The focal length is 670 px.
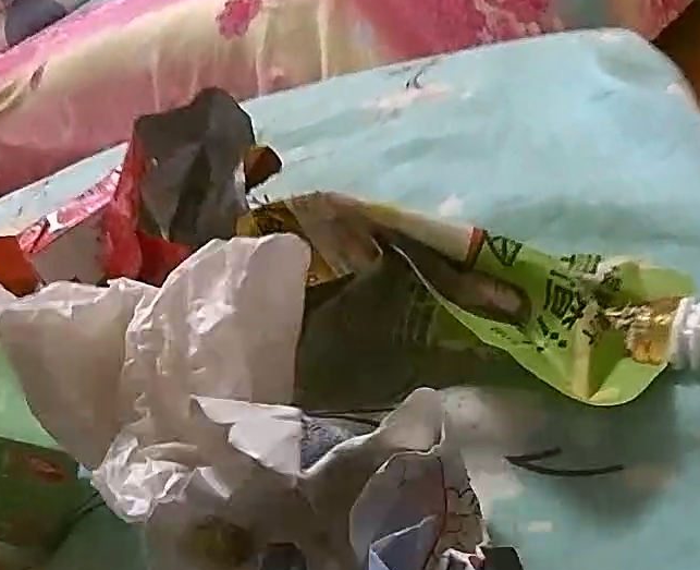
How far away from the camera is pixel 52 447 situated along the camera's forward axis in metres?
0.148

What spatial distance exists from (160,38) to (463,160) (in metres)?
0.627

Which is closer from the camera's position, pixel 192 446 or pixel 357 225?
pixel 192 446

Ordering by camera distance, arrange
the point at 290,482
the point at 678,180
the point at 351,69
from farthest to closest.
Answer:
the point at 351,69, the point at 678,180, the point at 290,482

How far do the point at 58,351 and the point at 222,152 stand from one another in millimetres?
82

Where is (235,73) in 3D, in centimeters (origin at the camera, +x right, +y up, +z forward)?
(-11.7, 21.9, 66.7)

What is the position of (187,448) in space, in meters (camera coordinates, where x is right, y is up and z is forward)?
(-0.029, -0.028, 0.115)

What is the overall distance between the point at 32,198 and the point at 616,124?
0.307m

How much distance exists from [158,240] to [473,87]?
0.164 metres

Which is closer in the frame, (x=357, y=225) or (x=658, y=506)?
(x=658, y=506)

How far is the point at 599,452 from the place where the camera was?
0.127m

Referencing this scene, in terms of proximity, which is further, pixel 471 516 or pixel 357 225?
pixel 357 225

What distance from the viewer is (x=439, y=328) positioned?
0.152 meters

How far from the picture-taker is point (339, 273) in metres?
0.161

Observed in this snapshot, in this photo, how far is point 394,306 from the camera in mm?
159

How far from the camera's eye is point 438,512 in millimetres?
111

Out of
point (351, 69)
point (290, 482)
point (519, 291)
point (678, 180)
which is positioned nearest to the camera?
point (290, 482)

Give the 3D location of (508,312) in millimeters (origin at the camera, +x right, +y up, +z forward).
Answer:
(34, -5, 143)

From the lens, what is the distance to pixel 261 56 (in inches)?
25.14

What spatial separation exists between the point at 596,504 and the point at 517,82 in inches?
8.03

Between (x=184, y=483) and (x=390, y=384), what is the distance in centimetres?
6.4

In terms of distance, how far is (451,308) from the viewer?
14.7 centimetres

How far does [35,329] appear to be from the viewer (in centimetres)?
12.6
